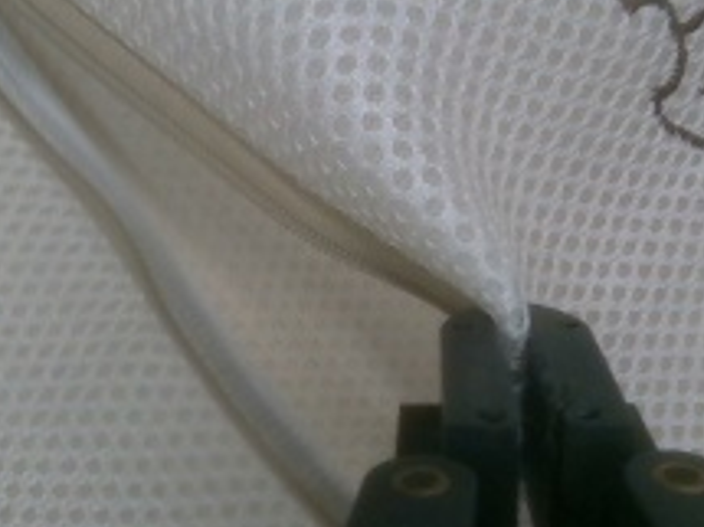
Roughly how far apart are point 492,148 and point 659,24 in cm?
3.7

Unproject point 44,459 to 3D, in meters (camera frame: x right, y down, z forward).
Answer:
(-0.047, 0.031, 0.114)

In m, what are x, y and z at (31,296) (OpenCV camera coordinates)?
(-0.051, 0.006, 0.122)

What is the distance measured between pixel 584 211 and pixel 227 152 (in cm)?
5.8

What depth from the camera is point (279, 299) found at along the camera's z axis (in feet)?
0.398

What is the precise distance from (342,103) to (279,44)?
11mm

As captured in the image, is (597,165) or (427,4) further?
(597,165)

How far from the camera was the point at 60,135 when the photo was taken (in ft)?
0.410

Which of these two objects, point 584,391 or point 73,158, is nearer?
point 584,391

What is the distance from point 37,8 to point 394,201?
0.073m

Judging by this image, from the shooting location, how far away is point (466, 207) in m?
0.094

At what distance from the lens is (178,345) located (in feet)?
0.396

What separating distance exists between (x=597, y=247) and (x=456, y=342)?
0.040m

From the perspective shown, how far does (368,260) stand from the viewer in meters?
0.109

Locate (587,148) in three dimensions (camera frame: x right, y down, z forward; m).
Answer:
(0.039, -0.019, 0.116)

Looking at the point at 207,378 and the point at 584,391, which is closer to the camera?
the point at 584,391

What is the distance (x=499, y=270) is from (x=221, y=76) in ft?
0.152

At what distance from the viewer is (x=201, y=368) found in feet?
0.393

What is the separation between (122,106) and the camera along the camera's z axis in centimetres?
12.6

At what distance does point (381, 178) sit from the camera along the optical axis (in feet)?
0.306

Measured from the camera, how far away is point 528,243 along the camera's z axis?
113 mm
